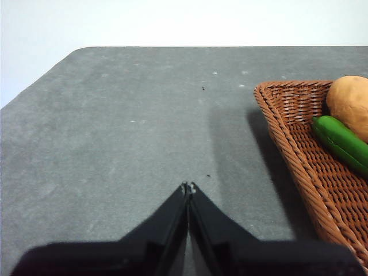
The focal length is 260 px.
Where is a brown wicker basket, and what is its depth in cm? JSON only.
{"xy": [293, 149], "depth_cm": 24.0}
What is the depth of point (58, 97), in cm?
46.6
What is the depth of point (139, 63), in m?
0.62
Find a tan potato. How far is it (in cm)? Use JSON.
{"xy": [352, 103], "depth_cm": 31.3}
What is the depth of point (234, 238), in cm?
7.9
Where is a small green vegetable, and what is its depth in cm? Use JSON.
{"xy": [342, 141], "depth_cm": 29.9}
